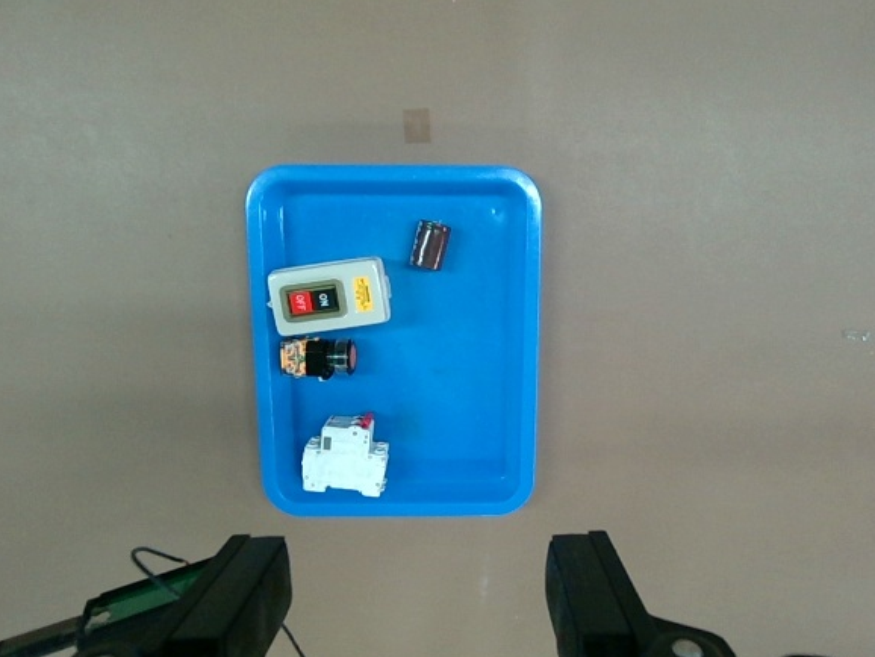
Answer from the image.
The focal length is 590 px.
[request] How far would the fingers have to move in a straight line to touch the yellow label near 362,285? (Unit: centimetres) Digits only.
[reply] 37.1
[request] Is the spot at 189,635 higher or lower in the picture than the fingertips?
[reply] lower
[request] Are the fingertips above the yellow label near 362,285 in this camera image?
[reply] no
